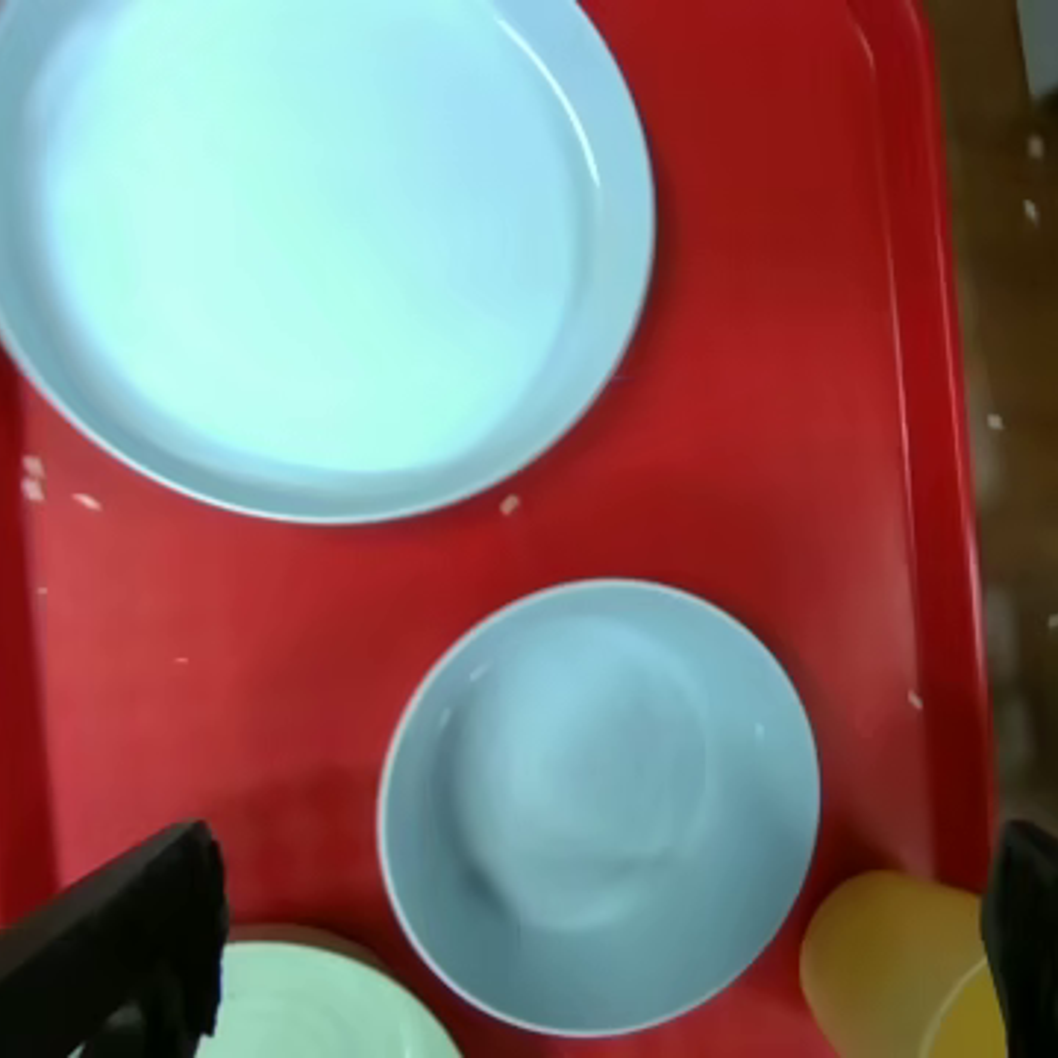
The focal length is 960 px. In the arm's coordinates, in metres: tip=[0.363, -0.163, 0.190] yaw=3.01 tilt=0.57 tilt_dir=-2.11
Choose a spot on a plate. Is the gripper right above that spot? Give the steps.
Plate: pixel (307, 216)
Going straight down, the gripper lands at: (454, 692)
Offset right in the picture ≈ -0.044 m
Offset up in the picture ≈ 0.135 m
Picture right, in the arm's axes = (cos(yaw), sin(yaw)) = (cos(3.01), sin(3.01)) = (-0.991, 0.131)
Picture up, in the arm's axes = (-sin(yaw), cos(yaw)) = (-0.131, -0.991)
Move = offset right * picture right + offset up * picture up = -0.044 * (-0.991, 0.131) + 0.135 * (-0.131, -0.991) = (0.026, -0.140) m
Goal = tip + move = (0.363, -0.163) + (0.026, -0.140) = (0.389, -0.303) m
Length of the move = sqrt(0.026^2 + (-0.140)^2) = 0.142 m
Lined up (within 0.02 m)? 0.142 >= 0.02, so no
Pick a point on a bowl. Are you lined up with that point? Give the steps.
Bowl: pixel (601, 768)
Going straight down, the gripper lands at: (454, 692)
Offset right in the picture ≈ 0.047 m
Offset up in the picture ≈ -0.027 m
Picture right, in the arm's axes = (cos(yaw), sin(yaw)) = (cos(3.01), sin(3.01)) = (-0.991, 0.131)
Picture up, in the arm's axes = (-sin(yaw), cos(yaw)) = (-0.131, -0.991)
Move = offset right * picture right + offset up * picture up = 0.047 * (-0.991, 0.131) + (-0.027) * (-0.131, -0.991) = (-0.043, 0.033) m
Goal = tip + move = (0.363, -0.163) + (-0.043, 0.033) = (0.320, -0.130) m
Length of the move = sqrt((-0.043)^2 + 0.033^2) = 0.054 m
Lined up (within 0.02 m)? 0.054 >= 0.02, so no
